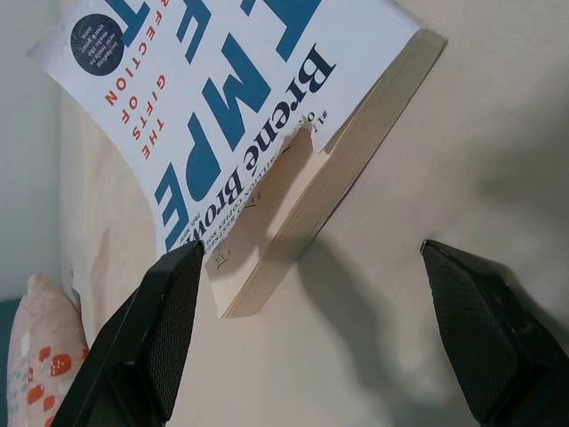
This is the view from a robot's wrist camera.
depth of pixel (365, 253)
Answer in cm. Answer in a sentence.

The distance from the camera to pixel (365, 253) is 11.6cm.

depth of pixel (523, 314)
Answer in cm. Answer in a sentence.

The distance from the camera to pixel (523, 314) is 7.2cm.

depth of pixel (499, 57)
Answer in cm. Answer in a sentence.

The distance from the camera to pixel (499, 57) is 8.5cm.

depth of pixel (343, 142)
Answer in cm. Answer in a sentence.

The distance from the camera to pixel (343, 142) is 10.0cm.

